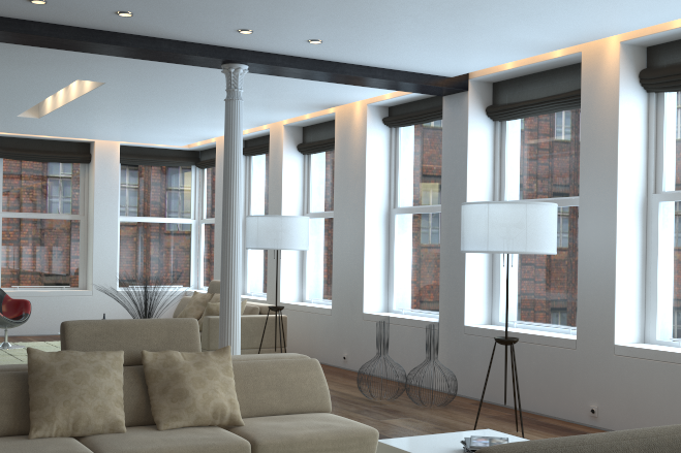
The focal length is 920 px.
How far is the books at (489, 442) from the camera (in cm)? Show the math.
Opposite edges: (465, 441), (508, 441)
Actual span ≈ 25.1 cm
Span in pixels = 508 - 465 = 43 px
Depth = focal length · actual span / span in pixels = 920 · 25.1 / 43 = 537.0 cm
